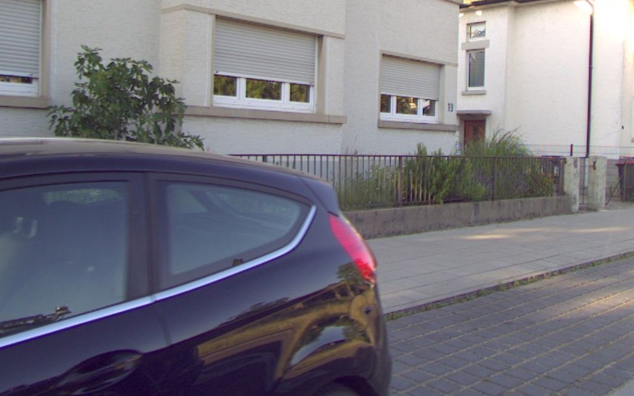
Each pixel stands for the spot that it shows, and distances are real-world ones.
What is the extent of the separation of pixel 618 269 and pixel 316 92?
5.82 metres

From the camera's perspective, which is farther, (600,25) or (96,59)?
(600,25)

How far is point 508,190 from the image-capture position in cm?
1254

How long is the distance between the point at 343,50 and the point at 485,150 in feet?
12.0

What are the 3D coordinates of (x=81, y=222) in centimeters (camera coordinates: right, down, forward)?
(-119, 12, 322)

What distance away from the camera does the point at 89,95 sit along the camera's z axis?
8538 millimetres

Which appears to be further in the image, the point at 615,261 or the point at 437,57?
the point at 437,57

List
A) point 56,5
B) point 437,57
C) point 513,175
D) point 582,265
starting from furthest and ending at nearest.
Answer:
point 437,57
point 513,175
point 56,5
point 582,265

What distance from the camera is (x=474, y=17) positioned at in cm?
2657

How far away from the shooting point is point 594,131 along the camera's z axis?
2417 cm

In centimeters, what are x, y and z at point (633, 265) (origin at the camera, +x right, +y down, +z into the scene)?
(392, 79, 835)

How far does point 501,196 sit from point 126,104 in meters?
7.36

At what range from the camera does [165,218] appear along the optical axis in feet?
10.2

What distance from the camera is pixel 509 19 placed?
25.6 m

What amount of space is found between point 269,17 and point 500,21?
17.7 meters

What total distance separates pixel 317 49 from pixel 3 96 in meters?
5.49

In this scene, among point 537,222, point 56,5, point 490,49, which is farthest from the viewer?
point 490,49

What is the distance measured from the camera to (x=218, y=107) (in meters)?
9.97

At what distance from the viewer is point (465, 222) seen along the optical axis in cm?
1099

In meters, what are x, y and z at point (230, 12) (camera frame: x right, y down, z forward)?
(-1.37, -2.81, 9.99)

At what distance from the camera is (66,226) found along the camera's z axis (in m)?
3.12

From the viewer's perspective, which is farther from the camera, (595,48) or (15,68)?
(595,48)

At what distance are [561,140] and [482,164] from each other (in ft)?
42.9
